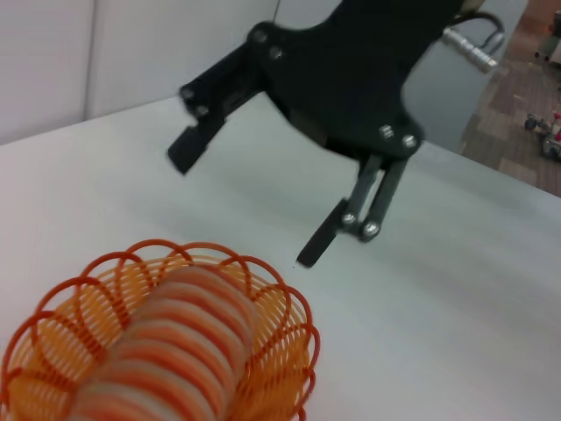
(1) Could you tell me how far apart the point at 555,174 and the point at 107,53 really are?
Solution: 250.1cm.
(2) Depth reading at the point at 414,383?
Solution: 34.5cm.
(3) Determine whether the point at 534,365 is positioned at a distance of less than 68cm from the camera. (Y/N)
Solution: Y.
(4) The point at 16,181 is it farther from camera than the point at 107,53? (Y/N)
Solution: N.
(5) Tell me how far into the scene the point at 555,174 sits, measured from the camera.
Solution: 253.6cm.
